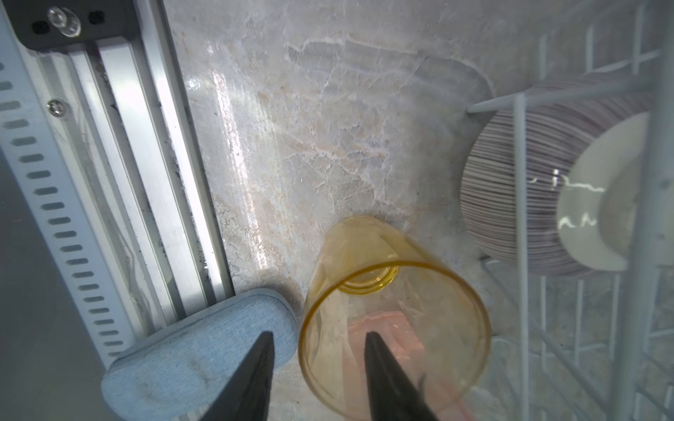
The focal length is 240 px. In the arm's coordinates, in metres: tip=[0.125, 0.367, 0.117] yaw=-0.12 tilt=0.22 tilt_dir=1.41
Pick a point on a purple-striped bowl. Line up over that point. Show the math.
Purple-striped bowl: at (511, 183)
Going straight down, the gripper lands at: (315, 246)
Gap right in the image ≈ 0.098 m
Gap up in the image ≈ 0.055 m
Image right, in the arm's axes = (cos(yaw), sin(yaw)) = (cos(-0.12), sin(-0.12)) = (0.993, -0.120)
Image up, in the arm's axes = (-sin(yaw), cos(yaw)) = (0.120, 0.993)
Move = gap right × image right + gap up × image up = 0.098 × (0.993, -0.120) + 0.055 × (0.120, 0.993) = (0.104, 0.043) m
Goal = tip + move = (0.125, 0.367) + (0.104, 0.043) = (0.229, 0.410) m
Distance to move = √(0.104² + 0.043²) = 0.113 m
Lined up to begin with (within 0.02 m)? 0.113 ≥ 0.02, so no
